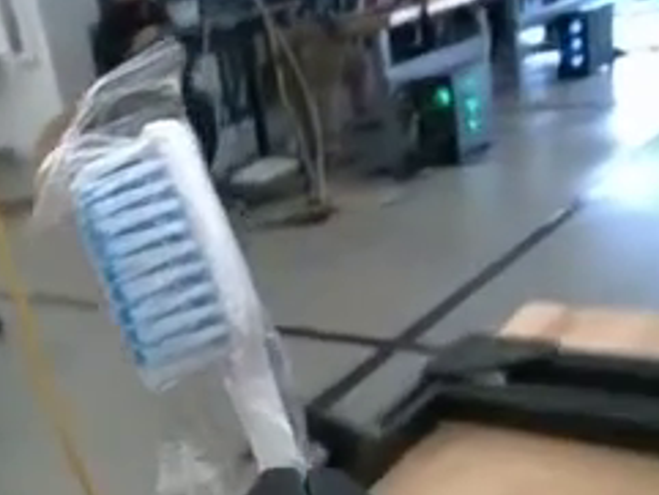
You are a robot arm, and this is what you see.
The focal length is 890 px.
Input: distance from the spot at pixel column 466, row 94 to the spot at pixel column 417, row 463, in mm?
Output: Straight line: 4314 millimetres.
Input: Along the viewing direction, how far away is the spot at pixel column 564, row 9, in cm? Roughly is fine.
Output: 544 centimetres or so.
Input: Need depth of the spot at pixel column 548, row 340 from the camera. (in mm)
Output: Its depth is about 548 millimetres.
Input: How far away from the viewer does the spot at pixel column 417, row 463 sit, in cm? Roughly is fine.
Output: Close to 48 centimetres.
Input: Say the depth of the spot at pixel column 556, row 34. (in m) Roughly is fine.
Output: Somewhere near 5.54 metres.
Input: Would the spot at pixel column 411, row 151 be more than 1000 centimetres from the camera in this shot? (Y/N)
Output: N
